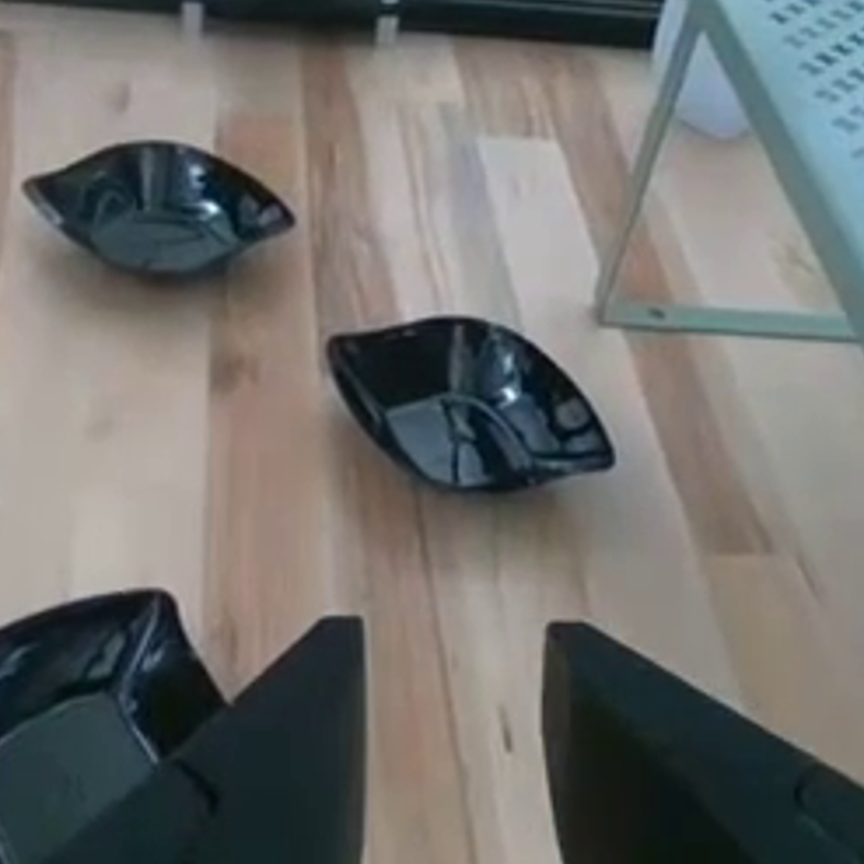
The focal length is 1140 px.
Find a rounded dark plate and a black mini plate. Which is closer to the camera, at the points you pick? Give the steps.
Rounded dark plate: at (155, 204), depth ≈ 47.2 cm
Black mini plate: at (473, 411), depth ≈ 41.6 cm
Comparison: 41.6 < 47.2
Answer: black mini plate
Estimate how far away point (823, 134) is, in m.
0.316
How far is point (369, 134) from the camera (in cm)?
57.8
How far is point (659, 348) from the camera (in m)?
0.488
